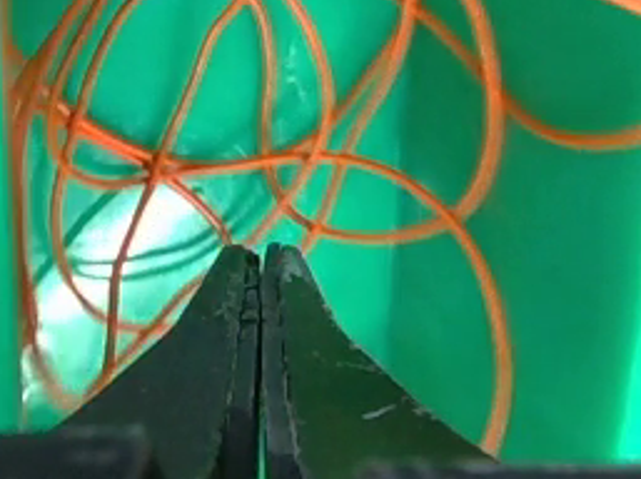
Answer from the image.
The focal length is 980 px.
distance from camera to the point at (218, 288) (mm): 124
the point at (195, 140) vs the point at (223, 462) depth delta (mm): 128
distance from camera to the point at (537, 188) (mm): 182
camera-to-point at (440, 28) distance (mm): 196
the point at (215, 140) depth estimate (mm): 202
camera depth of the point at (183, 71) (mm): 193
